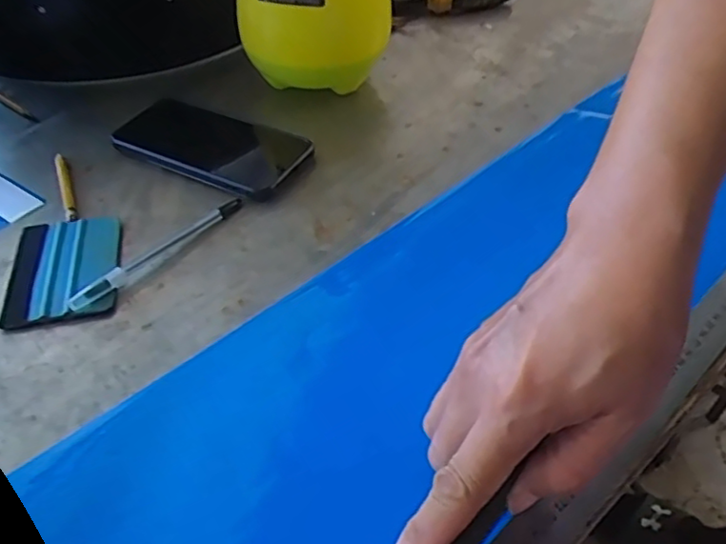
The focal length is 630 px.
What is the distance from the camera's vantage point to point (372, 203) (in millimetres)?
493

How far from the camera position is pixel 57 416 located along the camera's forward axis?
359 millimetres

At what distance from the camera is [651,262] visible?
0.848 ft

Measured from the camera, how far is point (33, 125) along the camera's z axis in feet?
1.889

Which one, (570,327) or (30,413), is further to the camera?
(30,413)

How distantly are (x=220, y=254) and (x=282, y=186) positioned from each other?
84mm

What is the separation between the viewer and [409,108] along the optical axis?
1.964 ft

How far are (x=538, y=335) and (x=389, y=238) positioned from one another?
22.8cm

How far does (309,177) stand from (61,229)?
0.190 m

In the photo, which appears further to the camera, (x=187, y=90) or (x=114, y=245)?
(x=187, y=90)

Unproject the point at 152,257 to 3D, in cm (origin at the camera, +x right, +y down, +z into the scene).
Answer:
(-14.9, -1.0, 44.7)

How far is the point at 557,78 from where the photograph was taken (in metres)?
0.641

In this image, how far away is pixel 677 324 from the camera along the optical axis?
0.855ft

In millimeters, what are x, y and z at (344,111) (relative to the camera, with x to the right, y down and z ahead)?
(-17, -148, 587)

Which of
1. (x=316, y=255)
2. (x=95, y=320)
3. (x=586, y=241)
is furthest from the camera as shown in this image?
(x=316, y=255)

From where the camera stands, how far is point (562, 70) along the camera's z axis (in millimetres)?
654

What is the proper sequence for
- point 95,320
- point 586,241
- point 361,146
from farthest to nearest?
point 361,146 → point 95,320 → point 586,241

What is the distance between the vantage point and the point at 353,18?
55.2 centimetres

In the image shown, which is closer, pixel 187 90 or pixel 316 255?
pixel 316 255

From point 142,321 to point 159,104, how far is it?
0.818 ft

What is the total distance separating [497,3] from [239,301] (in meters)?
0.518

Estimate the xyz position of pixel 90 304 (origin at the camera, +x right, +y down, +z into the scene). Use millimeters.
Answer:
(-178, 21, 413)

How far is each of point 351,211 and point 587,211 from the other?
8.96 inches
